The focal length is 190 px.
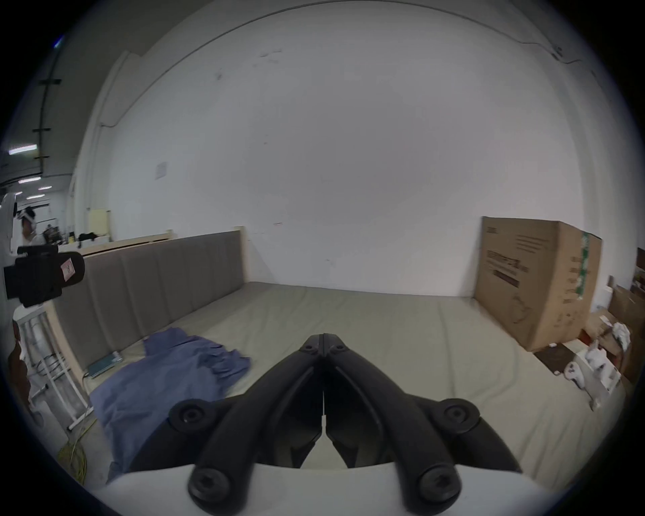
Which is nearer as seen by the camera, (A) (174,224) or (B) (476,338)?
(B) (476,338)

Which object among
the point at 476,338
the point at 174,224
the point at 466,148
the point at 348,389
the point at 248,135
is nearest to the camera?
the point at 348,389

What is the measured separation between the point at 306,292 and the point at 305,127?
0.996m

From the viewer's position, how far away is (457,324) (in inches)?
26.24

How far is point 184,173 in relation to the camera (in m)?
1.273

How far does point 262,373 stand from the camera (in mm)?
454

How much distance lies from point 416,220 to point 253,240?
1.017 metres

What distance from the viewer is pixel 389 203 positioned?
38.55 inches

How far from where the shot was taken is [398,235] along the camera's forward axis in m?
1.001

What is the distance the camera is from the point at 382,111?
0.863m

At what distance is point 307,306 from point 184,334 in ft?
1.841

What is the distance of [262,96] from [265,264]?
1.216 m

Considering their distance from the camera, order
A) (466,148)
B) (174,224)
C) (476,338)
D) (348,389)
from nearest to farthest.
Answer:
1. (348,389)
2. (476,338)
3. (466,148)
4. (174,224)

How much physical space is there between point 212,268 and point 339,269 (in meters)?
0.724

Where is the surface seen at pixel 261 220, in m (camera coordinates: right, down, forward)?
(-0.393, -0.247, 1.178)

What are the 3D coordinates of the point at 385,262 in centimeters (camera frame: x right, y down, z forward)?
(35.9, 2.1, 104.7)

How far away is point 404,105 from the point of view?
0.819 m

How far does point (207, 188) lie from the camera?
123.8 centimetres

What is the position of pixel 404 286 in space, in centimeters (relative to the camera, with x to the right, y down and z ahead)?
(48.4, 16.2, 104.6)

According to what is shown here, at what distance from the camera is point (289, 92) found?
0.953 metres

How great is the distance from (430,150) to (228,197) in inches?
52.38

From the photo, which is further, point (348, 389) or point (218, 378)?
point (218, 378)

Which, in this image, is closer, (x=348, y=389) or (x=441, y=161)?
(x=348, y=389)
